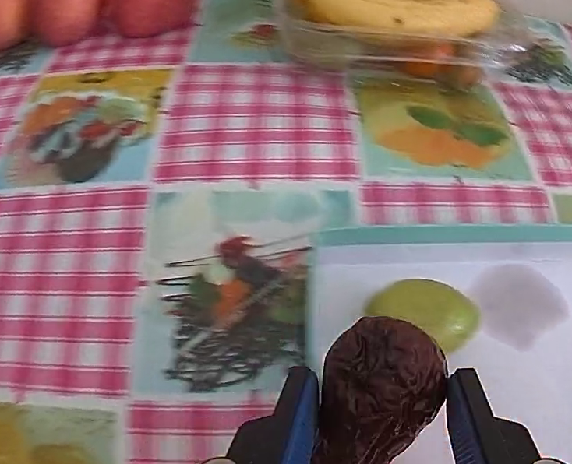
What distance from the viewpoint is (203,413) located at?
0.205 m

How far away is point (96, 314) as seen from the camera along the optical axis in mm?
232

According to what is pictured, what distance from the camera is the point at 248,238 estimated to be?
256 millimetres

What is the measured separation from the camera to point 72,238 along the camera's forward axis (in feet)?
0.837

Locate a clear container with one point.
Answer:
(400,53)

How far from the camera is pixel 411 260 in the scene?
24.3cm

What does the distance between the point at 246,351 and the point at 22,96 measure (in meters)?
0.265

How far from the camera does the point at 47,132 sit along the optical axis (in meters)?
0.296

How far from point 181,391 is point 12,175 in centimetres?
18.4

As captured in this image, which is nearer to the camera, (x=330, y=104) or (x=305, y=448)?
(x=305, y=448)

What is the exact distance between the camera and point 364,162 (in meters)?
0.280

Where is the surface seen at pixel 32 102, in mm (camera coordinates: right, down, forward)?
(-194, -96, 315)

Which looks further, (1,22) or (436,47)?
(1,22)

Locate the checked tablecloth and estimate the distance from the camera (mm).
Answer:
(245,111), 305 mm

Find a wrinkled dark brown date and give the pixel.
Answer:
[377,399]

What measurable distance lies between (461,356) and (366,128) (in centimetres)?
15.5

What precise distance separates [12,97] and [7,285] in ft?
0.539

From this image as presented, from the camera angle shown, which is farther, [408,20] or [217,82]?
[217,82]

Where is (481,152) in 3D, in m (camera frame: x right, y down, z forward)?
(0.126, -0.053, 0.290)

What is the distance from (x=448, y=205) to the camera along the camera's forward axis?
0.872 feet
